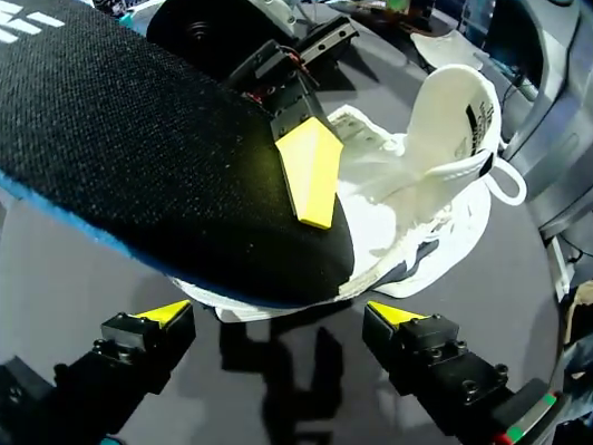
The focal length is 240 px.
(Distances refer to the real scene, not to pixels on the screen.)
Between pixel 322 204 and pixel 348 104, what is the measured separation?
27.3cm

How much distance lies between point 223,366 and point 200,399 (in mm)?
42

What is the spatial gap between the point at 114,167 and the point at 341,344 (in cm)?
19.3

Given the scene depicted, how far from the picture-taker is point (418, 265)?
0.514 ft

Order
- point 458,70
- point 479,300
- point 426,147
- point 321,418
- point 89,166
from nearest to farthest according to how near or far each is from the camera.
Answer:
point 89,166 < point 458,70 < point 426,147 < point 321,418 < point 479,300

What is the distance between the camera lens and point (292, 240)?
78 mm

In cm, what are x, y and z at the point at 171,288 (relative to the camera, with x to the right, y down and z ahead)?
(-11.4, 6.0, 18.8)

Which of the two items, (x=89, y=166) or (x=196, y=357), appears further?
(x=196, y=357)

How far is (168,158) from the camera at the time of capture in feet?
0.151

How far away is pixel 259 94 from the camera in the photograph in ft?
0.393

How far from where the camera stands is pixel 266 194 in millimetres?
74

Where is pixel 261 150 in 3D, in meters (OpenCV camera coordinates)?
(-0.012, -0.025, 0.079)

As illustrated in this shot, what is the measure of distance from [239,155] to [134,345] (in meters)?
0.069

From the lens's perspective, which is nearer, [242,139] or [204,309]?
[242,139]

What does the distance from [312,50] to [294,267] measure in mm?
118

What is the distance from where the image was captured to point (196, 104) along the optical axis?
0.057 metres

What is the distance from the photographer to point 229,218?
0.057 meters

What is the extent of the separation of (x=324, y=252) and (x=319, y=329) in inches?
4.53

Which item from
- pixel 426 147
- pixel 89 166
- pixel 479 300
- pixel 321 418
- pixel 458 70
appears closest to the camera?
pixel 89 166

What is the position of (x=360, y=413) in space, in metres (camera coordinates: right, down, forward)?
(0.056, 0.162, 0.147)

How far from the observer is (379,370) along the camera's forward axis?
16.4 centimetres

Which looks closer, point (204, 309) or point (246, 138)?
point (246, 138)

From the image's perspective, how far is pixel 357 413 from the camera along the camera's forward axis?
14.7 cm
